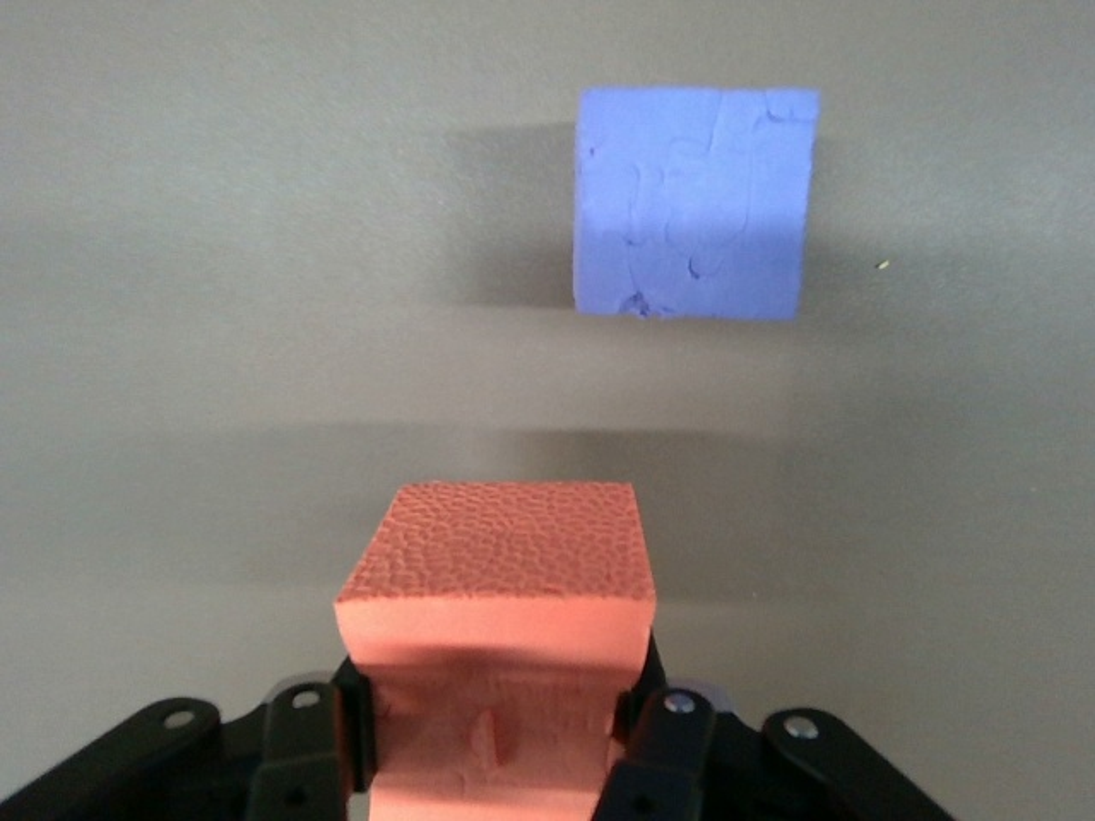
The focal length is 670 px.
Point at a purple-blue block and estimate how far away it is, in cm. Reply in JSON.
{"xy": [693, 175], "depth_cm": 17.4}
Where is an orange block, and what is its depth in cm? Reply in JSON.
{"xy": [497, 606], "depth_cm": 11.8}
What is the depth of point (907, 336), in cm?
24.2
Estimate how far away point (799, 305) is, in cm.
24.0
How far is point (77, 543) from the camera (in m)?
0.270
